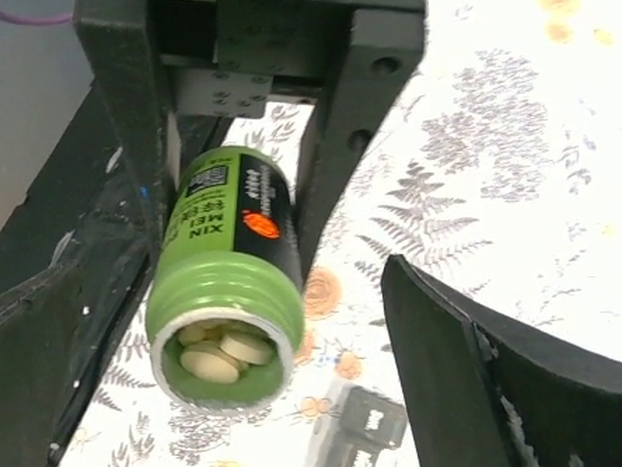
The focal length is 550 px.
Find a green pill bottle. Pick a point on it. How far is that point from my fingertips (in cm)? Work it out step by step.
Where the fingertips would meet: at (233, 274), depth ≈ 14.9 cm
Green pill bottle: at (227, 281), depth ≈ 15.4 cm
Forward = object depth - fingertip depth = 15.4 - 14.9 = 0.5 cm
Right of the fingertips ≈ -0.2 cm
Down from the fingertips ≈ 0.2 cm
Straight-line distance = sqrt(forward^2 + right^2 + down^2) = sqrt(0.5^2 + (-0.2)^2 + 0.2^2) = 0.6 cm
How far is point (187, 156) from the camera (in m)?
0.461
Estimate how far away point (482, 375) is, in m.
0.089
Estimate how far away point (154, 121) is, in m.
0.185
